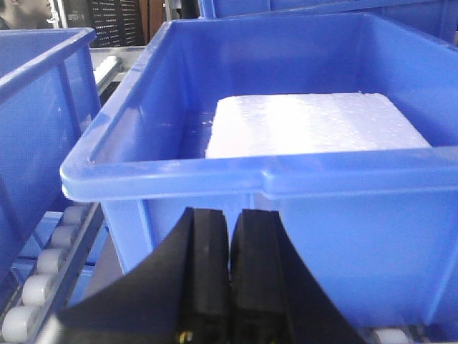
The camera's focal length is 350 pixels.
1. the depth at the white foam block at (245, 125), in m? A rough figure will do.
0.45 m
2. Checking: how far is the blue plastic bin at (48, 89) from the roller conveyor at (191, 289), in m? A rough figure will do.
0.43 m
